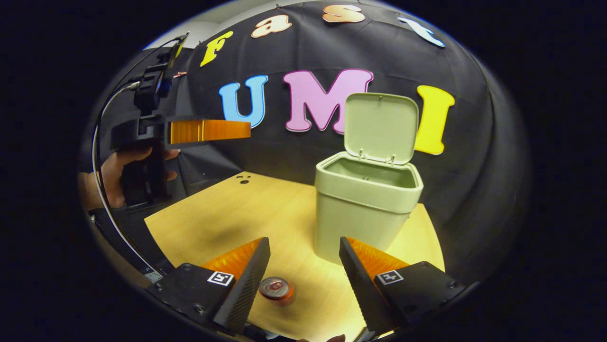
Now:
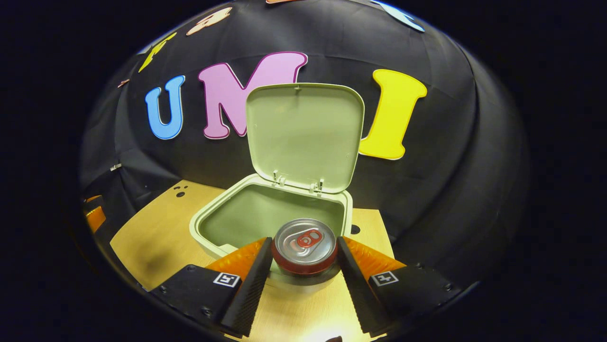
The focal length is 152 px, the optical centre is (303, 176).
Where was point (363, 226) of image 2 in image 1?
[412, 214]
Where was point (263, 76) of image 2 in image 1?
[343, 85]
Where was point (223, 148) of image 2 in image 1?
[299, 140]
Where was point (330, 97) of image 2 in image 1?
[398, 103]
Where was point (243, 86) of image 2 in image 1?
[326, 91]
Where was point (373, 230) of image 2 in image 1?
[420, 219]
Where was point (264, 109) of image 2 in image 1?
[357, 108]
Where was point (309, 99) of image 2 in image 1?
[387, 104]
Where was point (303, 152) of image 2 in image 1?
[382, 136]
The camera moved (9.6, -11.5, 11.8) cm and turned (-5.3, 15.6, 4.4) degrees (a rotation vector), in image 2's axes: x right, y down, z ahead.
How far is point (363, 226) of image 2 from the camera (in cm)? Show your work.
Match in image 1: (412, 214)
Lens distortion: too large to triangulate
Estimated depth ≈ 53.7 cm
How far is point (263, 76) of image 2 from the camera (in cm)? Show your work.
Match in image 1: (343, 85)
Lens distortion: too large to triangulate
Estimated depth ≈ 31.1 cm
